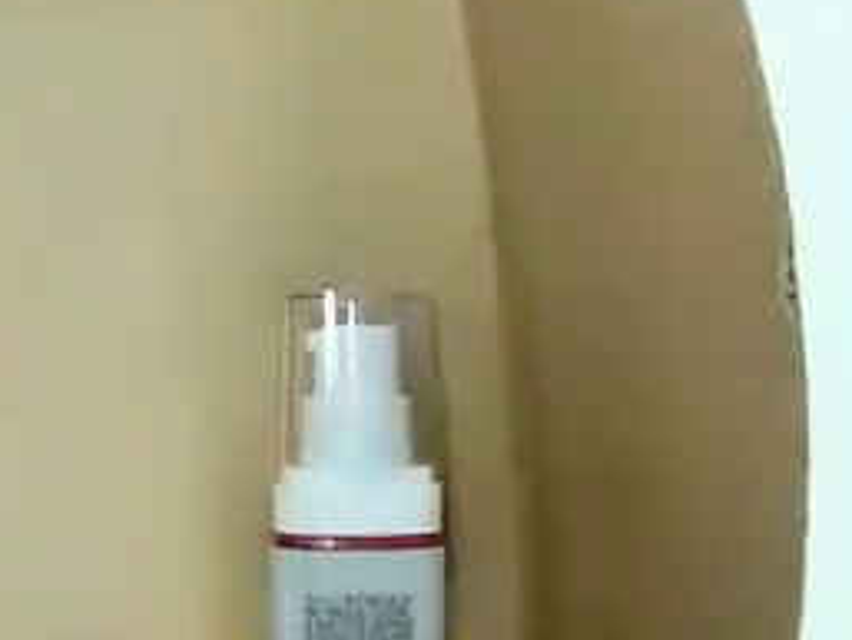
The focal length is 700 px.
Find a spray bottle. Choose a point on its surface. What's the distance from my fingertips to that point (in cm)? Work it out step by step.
Where the fingertips would meet: pixel (329, 621), depth ≈ 12.4 cm
Spray bottle: pixel (359, 495), depth ≈ 10.7 cm
Forward = object depth - fingertip depth = 10.7 - 12.4 = -1.7 cm
Right of the fingertips ≈ 0.5 cm
Down from the fingertips ≈ -2.8 cm
Total distance = √(forward² + right² + down²) = √((-1.7)² + 0.5² + (-2.8)²) = 3.3 cm
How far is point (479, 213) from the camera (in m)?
0.149
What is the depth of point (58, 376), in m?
0.136
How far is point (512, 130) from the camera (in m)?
0.132
